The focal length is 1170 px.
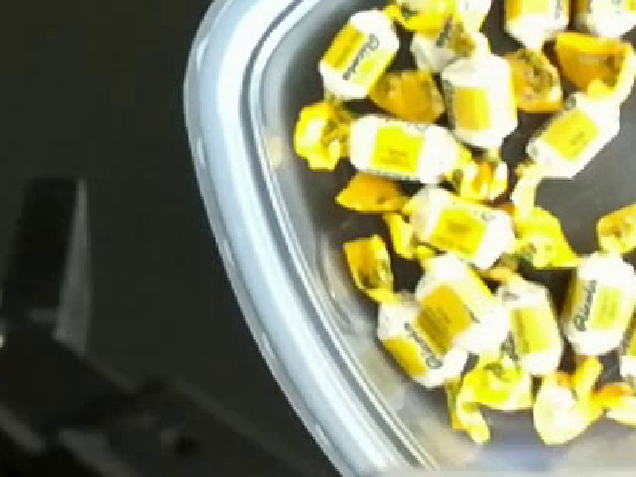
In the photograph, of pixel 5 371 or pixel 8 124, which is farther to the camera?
pixel 8 124

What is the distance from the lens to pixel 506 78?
0.950 feet

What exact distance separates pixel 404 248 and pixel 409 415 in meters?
0.043

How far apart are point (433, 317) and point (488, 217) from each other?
1.12 inches

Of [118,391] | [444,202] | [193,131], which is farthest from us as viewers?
[444,202]

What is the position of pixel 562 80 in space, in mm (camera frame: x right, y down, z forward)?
(62, -41, 304)

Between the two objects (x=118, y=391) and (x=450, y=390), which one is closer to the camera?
(x=118, y=391)

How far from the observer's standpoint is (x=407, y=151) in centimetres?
29.1

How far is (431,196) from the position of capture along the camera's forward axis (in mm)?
297

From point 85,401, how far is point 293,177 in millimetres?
203

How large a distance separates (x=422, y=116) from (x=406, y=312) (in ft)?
0.163

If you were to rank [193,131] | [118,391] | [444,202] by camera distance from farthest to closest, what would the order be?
1. [444,202]
2. [193,131]
3. [118,391]

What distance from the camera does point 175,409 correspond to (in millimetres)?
97

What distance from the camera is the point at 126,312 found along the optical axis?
1.056ft

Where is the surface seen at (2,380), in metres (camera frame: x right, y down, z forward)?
(-0.029, 0.013, 0.108)

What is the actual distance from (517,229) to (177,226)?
0.090 meters

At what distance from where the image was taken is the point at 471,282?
29.6 centimetres

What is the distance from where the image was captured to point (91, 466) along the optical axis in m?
0.091

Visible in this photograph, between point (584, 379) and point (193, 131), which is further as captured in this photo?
point (584, 379)

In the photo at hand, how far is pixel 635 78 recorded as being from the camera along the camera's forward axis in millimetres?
303

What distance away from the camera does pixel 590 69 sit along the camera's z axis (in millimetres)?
296

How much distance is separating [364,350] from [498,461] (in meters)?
0.044

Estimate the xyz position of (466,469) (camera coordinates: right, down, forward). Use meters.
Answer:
(0.037, 0.058, 0.311)
